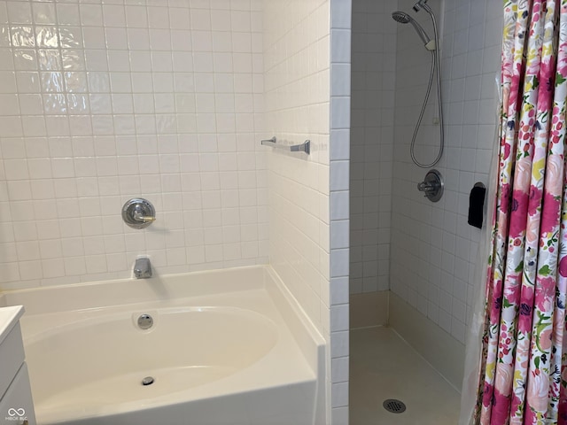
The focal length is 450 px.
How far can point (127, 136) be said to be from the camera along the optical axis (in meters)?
2.10

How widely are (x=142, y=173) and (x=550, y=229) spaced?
1683mm

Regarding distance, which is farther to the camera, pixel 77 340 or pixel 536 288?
pixel 77 340

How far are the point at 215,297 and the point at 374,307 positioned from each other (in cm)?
109

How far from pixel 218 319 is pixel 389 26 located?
1855mm

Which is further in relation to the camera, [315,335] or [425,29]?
[425,29]

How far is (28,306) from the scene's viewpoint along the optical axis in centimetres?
213

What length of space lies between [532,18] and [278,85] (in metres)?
0.95

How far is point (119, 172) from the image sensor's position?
2121mm

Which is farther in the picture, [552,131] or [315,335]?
[315,335]

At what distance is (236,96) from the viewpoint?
218cm

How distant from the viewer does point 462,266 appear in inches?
84.7

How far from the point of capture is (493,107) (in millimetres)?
1874

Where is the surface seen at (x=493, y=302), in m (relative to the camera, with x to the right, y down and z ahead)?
(0.72, 0.31, 1.55)

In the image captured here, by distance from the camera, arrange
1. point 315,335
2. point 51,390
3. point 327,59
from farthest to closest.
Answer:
point 51,390 > point 315,335 > point 327,59

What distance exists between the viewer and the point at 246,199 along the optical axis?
7.54 feet

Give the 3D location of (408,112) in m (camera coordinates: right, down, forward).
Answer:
(0.70, -0.56, 2.52)

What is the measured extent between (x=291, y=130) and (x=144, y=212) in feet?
2.84

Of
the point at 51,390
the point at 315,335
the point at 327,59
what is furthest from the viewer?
the point at 51,390

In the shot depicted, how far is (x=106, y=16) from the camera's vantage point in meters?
1.98

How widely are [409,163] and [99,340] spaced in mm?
1843

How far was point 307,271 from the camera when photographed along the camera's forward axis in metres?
1.70

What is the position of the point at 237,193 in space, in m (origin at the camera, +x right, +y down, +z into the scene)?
(-0.23, -0.10, 2.28)
